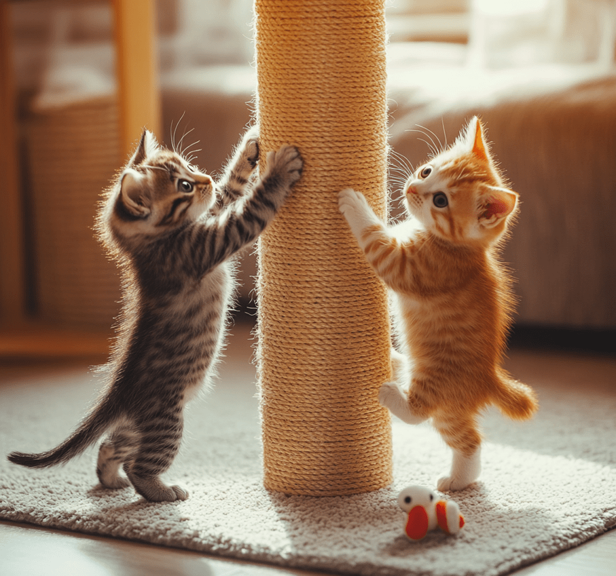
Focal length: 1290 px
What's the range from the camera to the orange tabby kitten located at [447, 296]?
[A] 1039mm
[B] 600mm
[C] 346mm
[A]
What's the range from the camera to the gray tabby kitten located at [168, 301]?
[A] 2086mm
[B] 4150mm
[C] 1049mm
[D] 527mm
[C]
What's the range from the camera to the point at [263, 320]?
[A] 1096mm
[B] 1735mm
[A]
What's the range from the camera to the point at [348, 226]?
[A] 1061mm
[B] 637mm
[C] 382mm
[A]
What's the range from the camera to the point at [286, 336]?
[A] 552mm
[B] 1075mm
[B]
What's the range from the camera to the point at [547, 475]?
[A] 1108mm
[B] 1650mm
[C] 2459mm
[A]
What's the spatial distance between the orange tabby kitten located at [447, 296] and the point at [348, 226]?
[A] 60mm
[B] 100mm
[B]
